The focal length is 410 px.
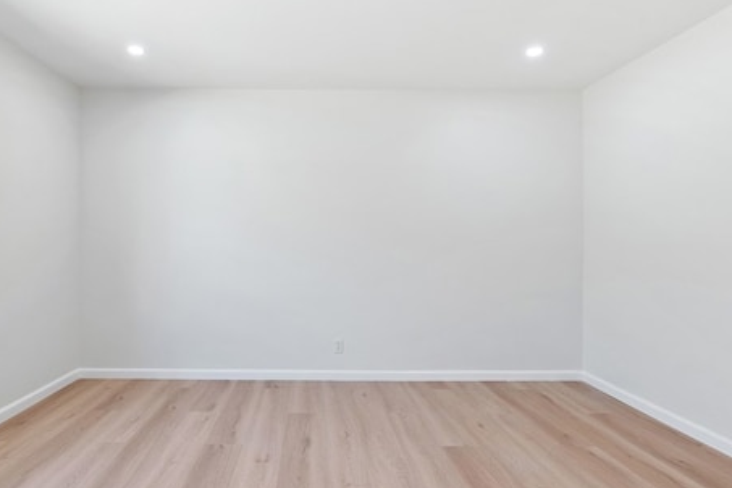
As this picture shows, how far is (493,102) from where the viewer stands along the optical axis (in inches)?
157

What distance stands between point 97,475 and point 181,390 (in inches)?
51.0

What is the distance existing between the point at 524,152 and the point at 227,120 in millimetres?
2782

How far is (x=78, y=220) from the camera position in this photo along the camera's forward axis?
3.45 meters

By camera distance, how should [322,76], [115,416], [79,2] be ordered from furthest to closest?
1. [322,76]
2. [115,416]
3. [79,2]

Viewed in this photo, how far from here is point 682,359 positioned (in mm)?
3042

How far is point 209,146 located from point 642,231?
3640mm

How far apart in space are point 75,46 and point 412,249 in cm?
315

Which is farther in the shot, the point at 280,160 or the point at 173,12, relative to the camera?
the point at 280,160

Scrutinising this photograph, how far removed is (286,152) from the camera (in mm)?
3731

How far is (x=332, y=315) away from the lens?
378 centimetres

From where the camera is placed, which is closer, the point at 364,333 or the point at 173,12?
the point at 173,12

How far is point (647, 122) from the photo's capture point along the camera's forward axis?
3.35m

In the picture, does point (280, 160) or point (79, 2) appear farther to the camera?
point (280, 160)

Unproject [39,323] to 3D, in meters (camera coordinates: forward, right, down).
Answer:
(2.93, -2.58, 0.63)

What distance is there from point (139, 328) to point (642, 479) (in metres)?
3.77

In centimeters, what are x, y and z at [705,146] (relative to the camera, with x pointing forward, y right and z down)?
(290, 213, -62)

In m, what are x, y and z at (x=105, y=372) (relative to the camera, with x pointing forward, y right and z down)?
(3.49, -2.41, 1.18)

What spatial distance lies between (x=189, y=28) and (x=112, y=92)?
5.09 ft

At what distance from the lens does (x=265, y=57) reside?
3.04 metres

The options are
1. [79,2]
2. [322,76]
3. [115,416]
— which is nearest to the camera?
[79,2]

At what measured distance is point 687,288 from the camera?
3022 mm

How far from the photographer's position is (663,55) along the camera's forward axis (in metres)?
3.19
